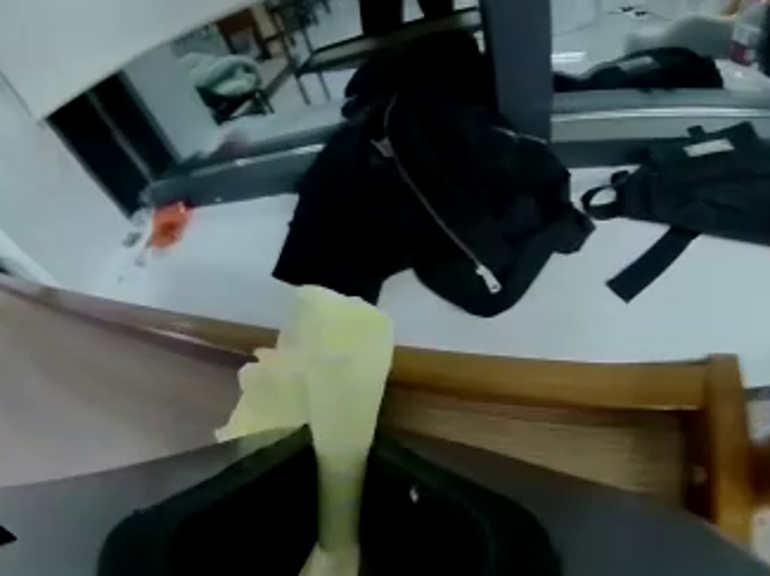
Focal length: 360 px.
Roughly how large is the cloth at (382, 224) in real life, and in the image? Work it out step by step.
Real size ≈ 36.0 cm
Opposite edges: (301, 283), (513, 131)
Size in the image = √((513 − 301)² + (283 − 131)²) = 261 px
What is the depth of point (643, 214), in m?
0.40
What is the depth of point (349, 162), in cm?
47.5
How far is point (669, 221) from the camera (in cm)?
38.1
